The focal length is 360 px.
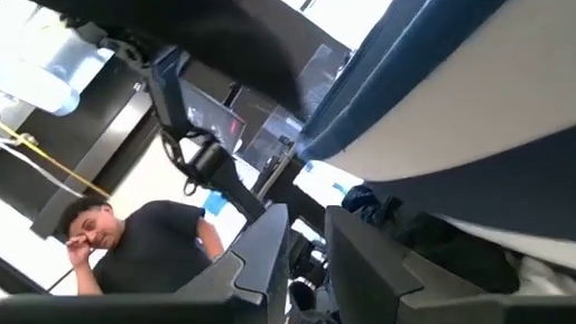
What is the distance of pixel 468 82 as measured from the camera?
7.9cm

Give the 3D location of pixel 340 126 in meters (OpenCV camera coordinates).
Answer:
(0.018, -0.012, 0.127)

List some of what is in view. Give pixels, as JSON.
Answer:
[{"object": "person", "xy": [135, 247]}]

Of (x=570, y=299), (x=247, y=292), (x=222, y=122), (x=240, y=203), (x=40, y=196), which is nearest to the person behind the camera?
(x=570, y=299)

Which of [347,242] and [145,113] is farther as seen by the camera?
[145,113]

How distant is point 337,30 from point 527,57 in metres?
3.638

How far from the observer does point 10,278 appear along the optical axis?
69.5 centimetres

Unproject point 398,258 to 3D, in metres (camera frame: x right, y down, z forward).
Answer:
(0.021, 0.019, 0.072)

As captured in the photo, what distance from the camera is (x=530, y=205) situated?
0.125 m

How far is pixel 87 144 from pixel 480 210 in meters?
3.692

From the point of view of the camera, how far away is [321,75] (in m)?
3.446

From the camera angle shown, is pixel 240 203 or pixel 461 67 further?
pixel 240 203

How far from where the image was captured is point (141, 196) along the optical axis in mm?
3344

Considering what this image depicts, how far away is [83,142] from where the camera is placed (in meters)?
3.290

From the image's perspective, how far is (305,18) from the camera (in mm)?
3430

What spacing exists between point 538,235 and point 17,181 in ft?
13.387

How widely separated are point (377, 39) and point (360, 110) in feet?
0.760

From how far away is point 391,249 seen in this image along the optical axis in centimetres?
7.5
